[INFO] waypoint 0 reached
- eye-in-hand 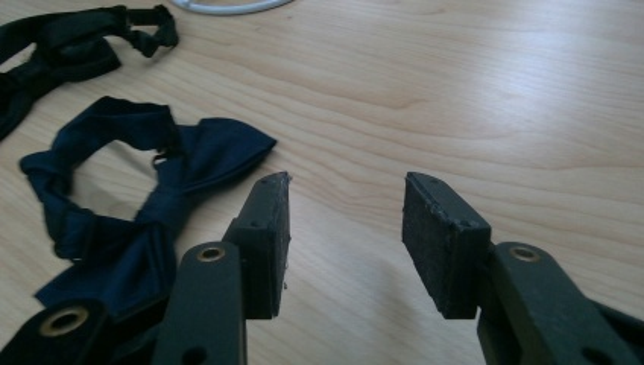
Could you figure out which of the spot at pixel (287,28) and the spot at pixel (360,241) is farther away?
the spot at pixel (287,28)
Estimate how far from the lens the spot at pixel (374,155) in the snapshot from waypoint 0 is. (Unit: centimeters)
approx. 16.3 cm
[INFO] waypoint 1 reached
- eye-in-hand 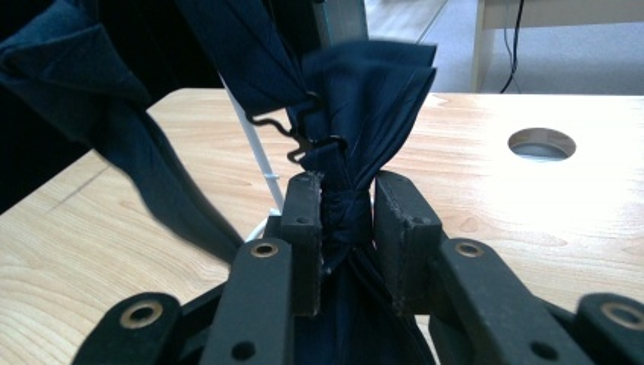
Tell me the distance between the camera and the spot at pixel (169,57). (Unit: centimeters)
approx. 125.8 cm
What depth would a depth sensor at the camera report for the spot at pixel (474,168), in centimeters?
approx. 27.9 cm
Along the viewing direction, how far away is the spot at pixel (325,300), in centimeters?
approx. 9.2 cm
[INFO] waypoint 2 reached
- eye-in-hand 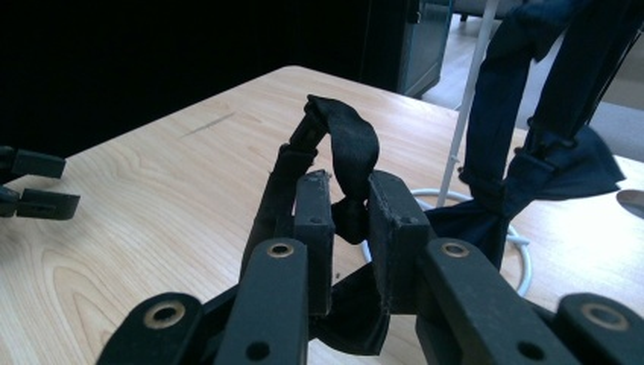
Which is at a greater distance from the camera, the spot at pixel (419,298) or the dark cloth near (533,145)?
the dark cloth near (533,145)
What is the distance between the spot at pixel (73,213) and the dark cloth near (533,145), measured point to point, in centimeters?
approx. 35.7 cm
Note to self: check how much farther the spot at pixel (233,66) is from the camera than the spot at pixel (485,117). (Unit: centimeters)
approx. 113.1 cm
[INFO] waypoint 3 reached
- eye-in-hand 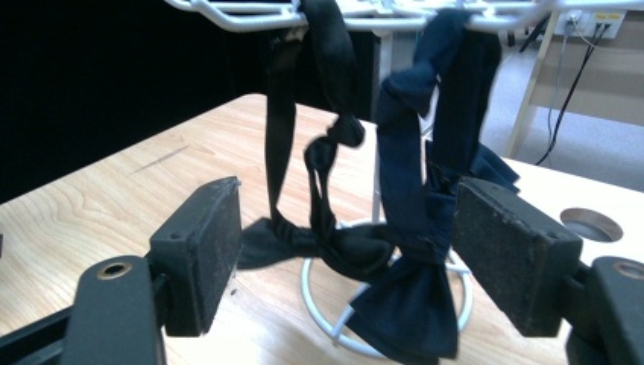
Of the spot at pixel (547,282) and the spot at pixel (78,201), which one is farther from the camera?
the spot at pixel (78,201)
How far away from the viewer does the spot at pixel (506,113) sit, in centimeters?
approx. 193.0 cm
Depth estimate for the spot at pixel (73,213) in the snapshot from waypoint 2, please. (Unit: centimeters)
approx. 29.6 cm
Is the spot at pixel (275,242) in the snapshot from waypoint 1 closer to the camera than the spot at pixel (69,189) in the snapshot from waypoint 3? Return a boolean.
true
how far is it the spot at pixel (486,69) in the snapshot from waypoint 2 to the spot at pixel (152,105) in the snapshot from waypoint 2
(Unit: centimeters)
approx. 111.0 cm
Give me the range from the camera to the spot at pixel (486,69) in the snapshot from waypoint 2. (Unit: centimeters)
approx. 12.6 cm
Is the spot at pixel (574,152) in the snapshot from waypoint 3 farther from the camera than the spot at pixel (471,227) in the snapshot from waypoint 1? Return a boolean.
true
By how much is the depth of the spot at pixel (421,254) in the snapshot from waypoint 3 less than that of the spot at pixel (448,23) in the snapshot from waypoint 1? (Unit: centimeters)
200.7 cm
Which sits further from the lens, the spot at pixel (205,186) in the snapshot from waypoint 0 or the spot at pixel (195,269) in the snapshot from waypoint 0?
the spot at pixel (205,186) in the snapshot from waypoint 0
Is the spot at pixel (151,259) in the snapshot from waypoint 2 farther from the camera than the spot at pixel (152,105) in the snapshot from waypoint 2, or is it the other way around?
the spot at pixel (152,105) in the snapshot from waypoint 2
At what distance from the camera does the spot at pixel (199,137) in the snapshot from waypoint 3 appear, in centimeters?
approx. 49.3 cm
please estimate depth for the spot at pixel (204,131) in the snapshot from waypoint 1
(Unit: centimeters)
approx. 43.6 cm
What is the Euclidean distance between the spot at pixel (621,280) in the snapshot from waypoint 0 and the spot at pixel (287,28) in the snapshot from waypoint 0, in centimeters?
approx. 22.7 cm
